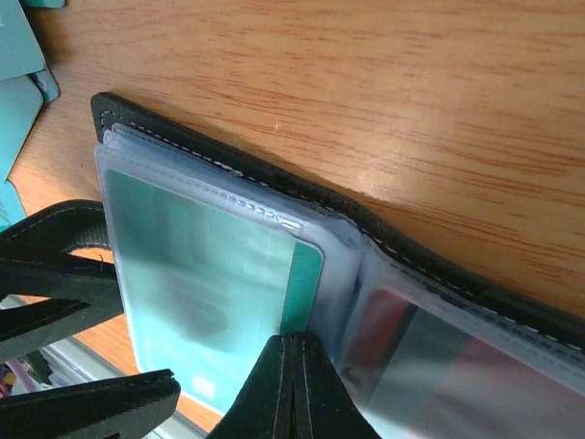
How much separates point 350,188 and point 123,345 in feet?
0.569

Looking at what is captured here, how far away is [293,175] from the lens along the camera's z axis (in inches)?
3.03

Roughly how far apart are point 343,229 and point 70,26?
8.4cm

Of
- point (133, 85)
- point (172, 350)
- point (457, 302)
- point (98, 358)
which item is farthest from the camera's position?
point (98, 358)

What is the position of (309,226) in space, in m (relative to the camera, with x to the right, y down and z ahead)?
(0.003, 0.001, 0.071)

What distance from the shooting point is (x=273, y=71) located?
0.068 m

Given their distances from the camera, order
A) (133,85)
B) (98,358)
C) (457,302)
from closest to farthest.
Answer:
(457,302) → (133,85) → (98,358)

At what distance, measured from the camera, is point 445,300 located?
6.2 centimetres

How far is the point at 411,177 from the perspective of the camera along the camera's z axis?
6.4cm

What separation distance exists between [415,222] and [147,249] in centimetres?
6.7

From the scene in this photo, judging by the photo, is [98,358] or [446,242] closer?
[446,242]

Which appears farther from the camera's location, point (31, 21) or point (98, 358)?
point (98, 358)

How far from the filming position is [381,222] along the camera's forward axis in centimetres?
7.1

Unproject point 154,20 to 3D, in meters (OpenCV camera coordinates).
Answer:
(-0.028, -0.041, 0.077)

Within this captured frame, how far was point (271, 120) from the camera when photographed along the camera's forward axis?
0.074 m

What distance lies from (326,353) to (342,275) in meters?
0.023

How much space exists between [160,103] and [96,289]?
0.060 meters

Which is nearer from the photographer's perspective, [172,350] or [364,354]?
[364,354]

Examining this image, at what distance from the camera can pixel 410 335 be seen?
6.7 centimetres

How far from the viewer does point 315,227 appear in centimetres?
7.1

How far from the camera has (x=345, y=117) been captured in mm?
65

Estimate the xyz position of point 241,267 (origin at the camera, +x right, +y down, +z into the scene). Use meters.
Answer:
(-0.011, 0.011, 0.085)

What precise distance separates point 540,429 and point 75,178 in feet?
0.475
